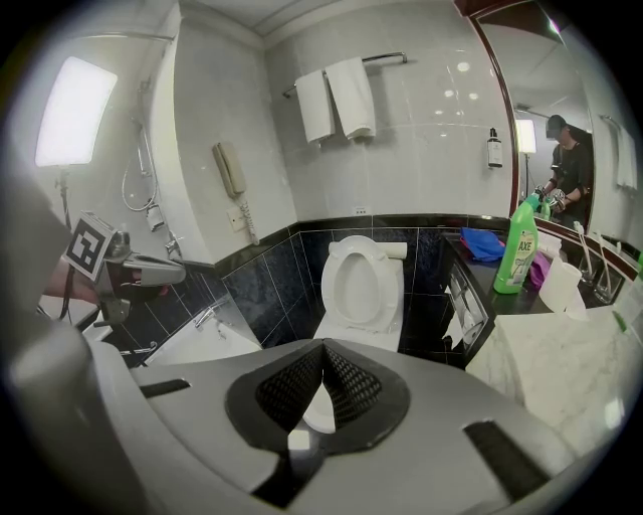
**Question:** Work out how far pixel <261, 207> is from the camera's viewpoint. Use centimetres. Reply in plain English.
**Answer:** I'd estimate 68.7 centimeters.

**Question:** What's the range from the camera to pixel <438, 172> in centimetres? Reply in plain English.
**Answer:** It's about 52.4 centimeters away.

**Question:** Which is further into the scene, pixel <214, 176> or pixel <276, 330>? Reply in plain English.
**Answer:** Pixel <276, 330> sits farther back.

**Question:** State how much farther from the camera pixel <339, 195> is than pixel <244, 310>. Use centimetres. Reply in plain English.
**Answer:** 14.8 centimeters.

**Question:** Report the depth value at pixel <211, 317>. Use centimetres. Reply in plain English.
**Answer:** Approximately 90.8 centimeters.

